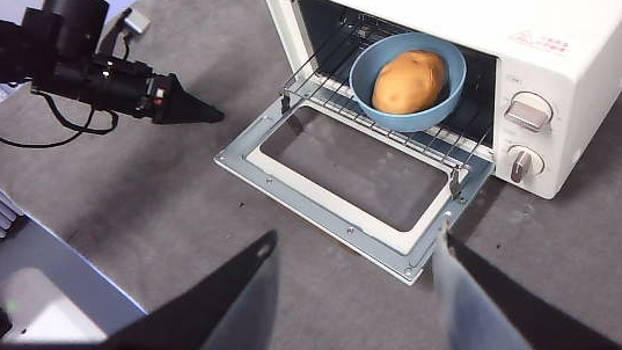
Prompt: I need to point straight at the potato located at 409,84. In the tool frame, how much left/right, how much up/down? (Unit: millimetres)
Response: right 52 mm, down 60 mm

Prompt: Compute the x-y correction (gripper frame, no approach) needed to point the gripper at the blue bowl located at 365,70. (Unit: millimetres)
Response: right 9 mm, down 56 mm

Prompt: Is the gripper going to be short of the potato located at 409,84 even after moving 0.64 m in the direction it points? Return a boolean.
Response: false

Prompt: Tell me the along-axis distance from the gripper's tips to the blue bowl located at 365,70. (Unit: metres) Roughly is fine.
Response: 0.43 m

